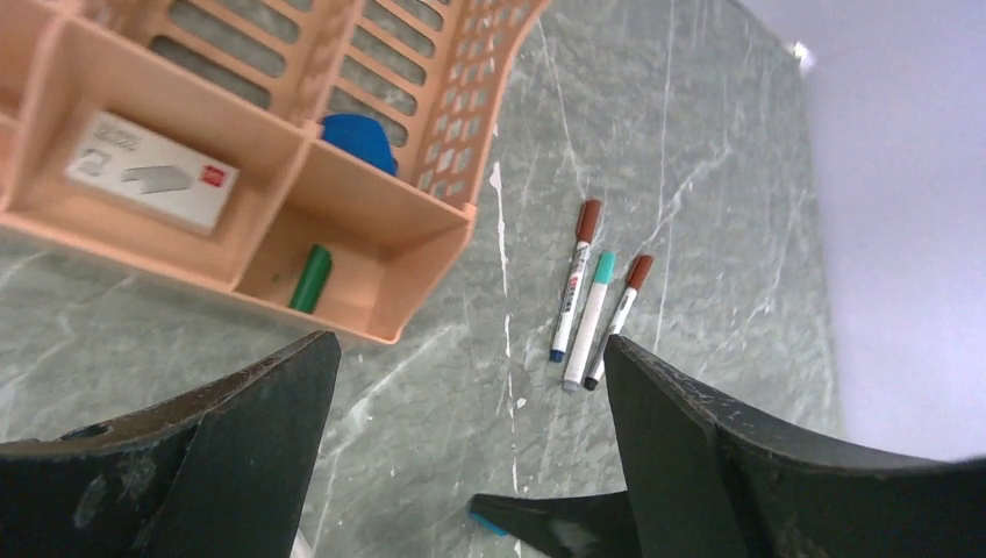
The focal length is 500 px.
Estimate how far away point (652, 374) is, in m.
0.107
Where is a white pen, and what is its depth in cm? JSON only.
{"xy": [607, 258], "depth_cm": 42.4}
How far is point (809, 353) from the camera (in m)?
0.661
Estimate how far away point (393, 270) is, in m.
0.294
